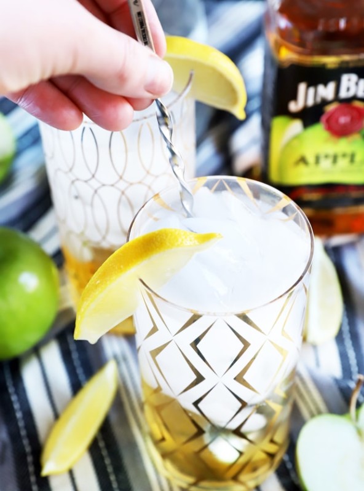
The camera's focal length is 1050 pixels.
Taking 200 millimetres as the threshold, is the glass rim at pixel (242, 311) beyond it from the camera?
yes
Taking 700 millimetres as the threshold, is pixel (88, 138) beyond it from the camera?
no
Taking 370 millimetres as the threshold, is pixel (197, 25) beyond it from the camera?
yes
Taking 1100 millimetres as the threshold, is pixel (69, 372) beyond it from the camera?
no
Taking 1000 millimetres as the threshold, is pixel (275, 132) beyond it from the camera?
no
